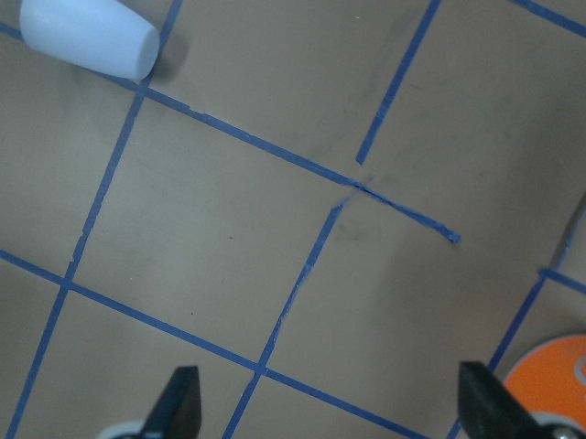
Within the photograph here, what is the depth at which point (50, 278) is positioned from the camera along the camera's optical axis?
492 millimetres

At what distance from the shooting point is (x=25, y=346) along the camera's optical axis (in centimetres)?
50.5

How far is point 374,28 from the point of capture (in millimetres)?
437

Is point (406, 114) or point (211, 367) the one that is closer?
point (406, 114)

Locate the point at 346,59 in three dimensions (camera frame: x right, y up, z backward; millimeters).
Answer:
(55, 168, -443)

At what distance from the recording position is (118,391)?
0.508 m

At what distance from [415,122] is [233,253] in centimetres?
24.3

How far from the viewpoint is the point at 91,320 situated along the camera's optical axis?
497mm

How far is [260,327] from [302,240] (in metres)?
0.114

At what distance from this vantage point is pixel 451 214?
46.0cm

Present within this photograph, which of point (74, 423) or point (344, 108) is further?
point (74, 423)

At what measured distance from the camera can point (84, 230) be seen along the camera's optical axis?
1.580 feet

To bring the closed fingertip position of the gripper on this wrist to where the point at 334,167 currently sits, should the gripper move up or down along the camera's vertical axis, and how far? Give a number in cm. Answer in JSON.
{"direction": "up", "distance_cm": 11.5}

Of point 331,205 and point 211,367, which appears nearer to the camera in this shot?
point 331,205

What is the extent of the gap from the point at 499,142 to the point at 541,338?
0.225m

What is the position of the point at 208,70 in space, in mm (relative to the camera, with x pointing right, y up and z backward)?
(-91, 159, -451)

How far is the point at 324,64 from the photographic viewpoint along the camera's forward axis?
1.457 ft

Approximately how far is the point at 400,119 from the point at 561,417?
14.41 inches

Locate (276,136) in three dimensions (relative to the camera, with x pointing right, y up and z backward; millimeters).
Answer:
(-18, 91, -457)

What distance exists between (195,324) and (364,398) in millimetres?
215

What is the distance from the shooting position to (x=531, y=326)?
47.3cm

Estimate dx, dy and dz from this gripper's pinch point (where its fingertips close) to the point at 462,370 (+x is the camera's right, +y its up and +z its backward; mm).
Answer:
(44, 7, 18)

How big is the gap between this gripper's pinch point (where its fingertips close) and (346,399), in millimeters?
371

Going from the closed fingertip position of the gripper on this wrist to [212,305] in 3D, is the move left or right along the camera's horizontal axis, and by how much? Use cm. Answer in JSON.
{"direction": "left", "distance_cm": 10.5}

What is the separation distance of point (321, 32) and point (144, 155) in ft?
0.758
